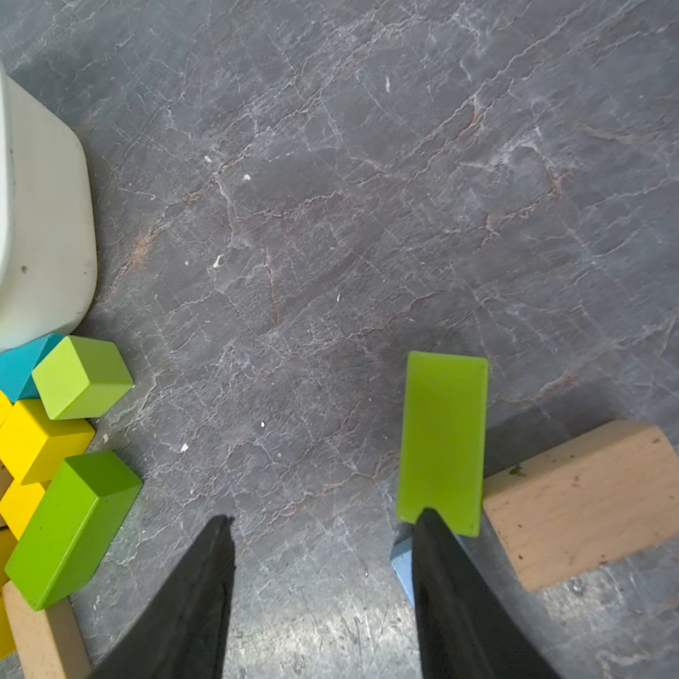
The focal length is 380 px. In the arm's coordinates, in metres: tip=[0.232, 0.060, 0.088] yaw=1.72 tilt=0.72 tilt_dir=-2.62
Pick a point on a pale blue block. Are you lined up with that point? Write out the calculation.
Pale blue block: pixel (400, 564)
Where the gripper would land, going straight down: (375, 485)
Offset right in the image ≈ 0.012 m
Offset up in the image ≈ -0.025 m
Image right, in the arm's axes = (cos(yaw), sin(yaw)) = (cos(1.72), sin(1.72)) = (-0.149, 0.989)
Image up, in the arm's axes = (-sin(yaw), cos(yaw)) = (-0.989, -0.149)
Move = offset right × image right + offset up × image up = 0.012 × (-0.149, 0.989) + (-0.025) × (-0.989, -0.149) = (0.023, 0.016) m
Target = tip + move = (0.232, 0.060) + (0.023, 0.016) = (0.255, 0.076) m
Length of the move = √(0.023² + 0.016²) = 0.028 m
Lined up (within 0.02 m)? 0.028 ≥ 0.02, so no
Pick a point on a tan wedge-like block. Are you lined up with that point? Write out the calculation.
Tan wedge-like block: pixel (595, 505)
Where the gripper would land, going straight down: (375, 485)
Offset right in the image ≈ 0.076 m
Offset up in the image ≈ 0.003 m
Image right, in the arm's axes = (cos(yaw), sin(yaw)) = (cos(1.72), sin(1.72)) = (-0.149, 0.989)
Image up, in the arm's axes = (-sin(yaw), cos(yaw)) = (-0.989, -0.149)
Move = offset right × image right + offset up × image up = 0.076 × (-0.149, 0.989) + 0.003 × (-0.989, -0.149) = (-0.014, 0.075) m
Target = tip + move = (0.232, 0.060) + (-0.014, 0.075) = (0.218, 0.135) m
Length of the move = √((-0.014)² + 0.075²) = 0.076 m
Lined up (within 0.02 m)? 0.076 ≥ 0.02, so no
